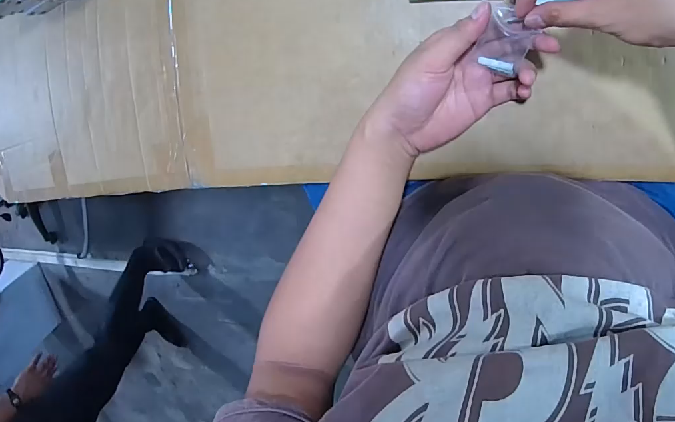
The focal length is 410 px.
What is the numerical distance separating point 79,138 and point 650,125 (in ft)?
2.330

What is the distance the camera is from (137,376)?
6.754 feet

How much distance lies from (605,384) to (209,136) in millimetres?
441

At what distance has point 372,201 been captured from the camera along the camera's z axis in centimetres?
35.7

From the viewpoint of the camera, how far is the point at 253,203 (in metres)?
1.401

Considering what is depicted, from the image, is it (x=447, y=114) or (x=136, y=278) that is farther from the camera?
(x=136, y=278)

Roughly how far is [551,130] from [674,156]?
0.460ft

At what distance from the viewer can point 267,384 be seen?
1.134 feet

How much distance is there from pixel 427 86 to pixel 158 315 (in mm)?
1524

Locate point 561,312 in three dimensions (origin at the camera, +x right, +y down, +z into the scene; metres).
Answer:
(0.139, 0.065, 0.226)

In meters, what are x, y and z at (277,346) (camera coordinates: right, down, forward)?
(-0.061, 0.126, 0.375)

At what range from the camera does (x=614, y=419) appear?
0.166 metres

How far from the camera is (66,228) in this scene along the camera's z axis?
1686 millimetres

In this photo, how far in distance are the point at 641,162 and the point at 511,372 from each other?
10.60 inches

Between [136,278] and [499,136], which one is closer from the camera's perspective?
[499,136]

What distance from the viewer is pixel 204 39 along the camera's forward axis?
0.409 meters

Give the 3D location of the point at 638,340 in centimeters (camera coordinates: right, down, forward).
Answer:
(17.8, 8.0, 19.0)

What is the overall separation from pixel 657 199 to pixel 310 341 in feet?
1.265

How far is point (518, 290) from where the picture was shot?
249 mm

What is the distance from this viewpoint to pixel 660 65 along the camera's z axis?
28.1cm
